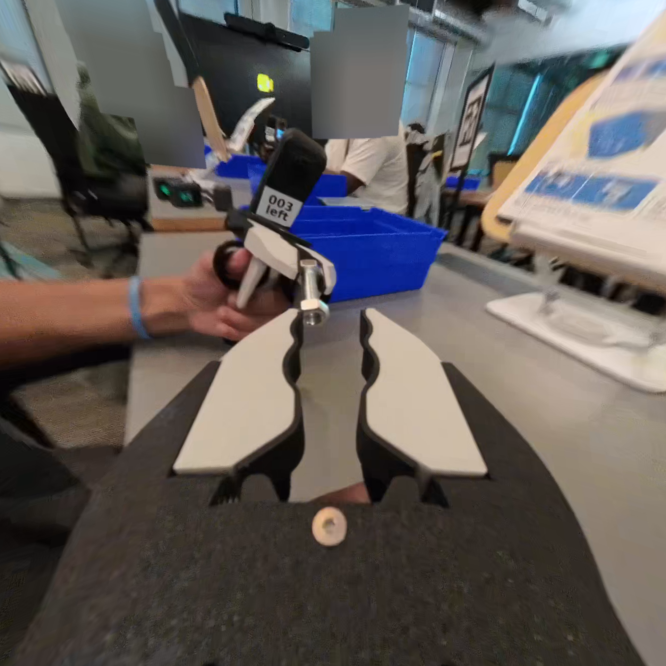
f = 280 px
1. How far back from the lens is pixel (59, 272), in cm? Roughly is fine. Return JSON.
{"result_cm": 200}
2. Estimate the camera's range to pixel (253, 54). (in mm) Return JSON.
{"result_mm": 2962}
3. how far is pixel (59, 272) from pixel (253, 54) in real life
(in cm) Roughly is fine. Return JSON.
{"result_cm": 291}
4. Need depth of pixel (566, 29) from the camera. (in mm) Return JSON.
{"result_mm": 3852}
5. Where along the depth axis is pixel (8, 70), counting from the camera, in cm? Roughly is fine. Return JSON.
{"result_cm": 173}
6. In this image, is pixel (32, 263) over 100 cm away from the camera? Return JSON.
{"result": true}
